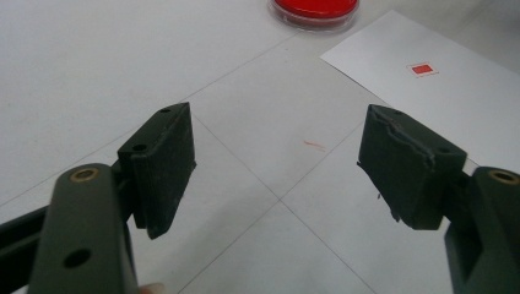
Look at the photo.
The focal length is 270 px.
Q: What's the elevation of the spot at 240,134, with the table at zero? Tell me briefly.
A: Its height is 0.000 metres.
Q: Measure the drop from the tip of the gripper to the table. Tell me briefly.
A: I'd estimate 0.046 metres.
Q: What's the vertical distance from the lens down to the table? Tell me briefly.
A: The camera is at 0.134 metres.
